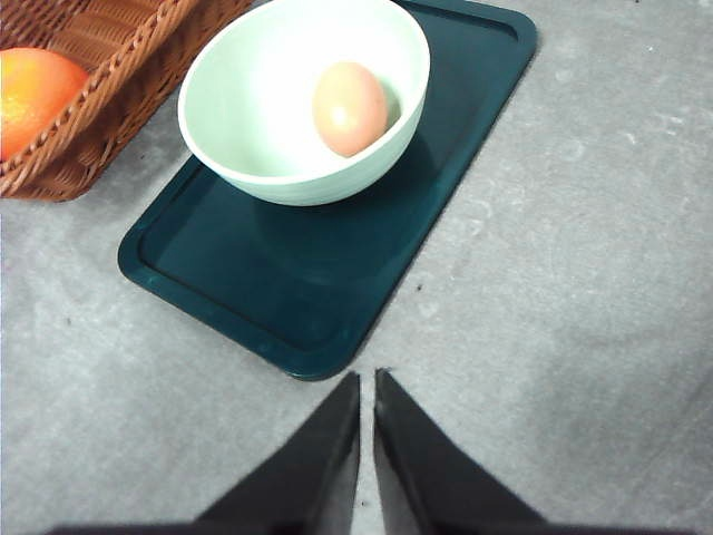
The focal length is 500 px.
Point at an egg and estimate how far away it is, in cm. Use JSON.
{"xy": [350, 112], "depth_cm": 27.0}
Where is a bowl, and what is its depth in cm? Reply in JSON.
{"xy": [248, 86], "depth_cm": 30.1}
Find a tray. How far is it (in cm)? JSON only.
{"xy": [295, 283], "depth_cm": 27.5}
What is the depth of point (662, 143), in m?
0.274
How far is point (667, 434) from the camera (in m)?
0.214
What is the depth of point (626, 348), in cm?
23.2
